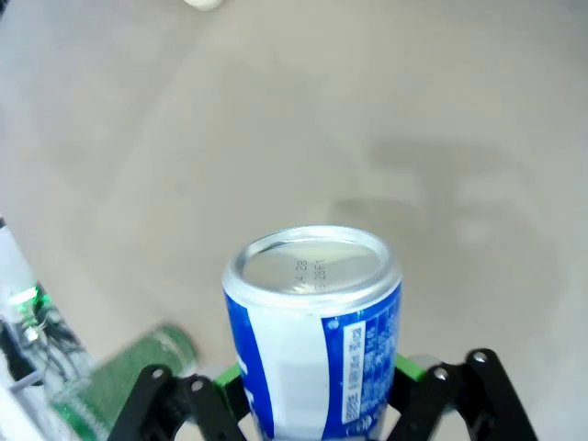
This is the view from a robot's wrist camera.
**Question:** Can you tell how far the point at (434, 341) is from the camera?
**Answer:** It's about 19.3cm away.

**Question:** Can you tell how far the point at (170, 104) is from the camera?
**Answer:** It's about 23.0cm away.

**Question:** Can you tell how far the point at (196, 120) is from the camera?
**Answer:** It's about 22.4cm away.

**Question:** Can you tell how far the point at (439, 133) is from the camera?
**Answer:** It's about 17.0cm away.

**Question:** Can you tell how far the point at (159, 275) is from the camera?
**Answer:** It's about 26.3cm away.

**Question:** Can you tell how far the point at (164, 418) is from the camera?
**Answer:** It's about 9.2cm away.

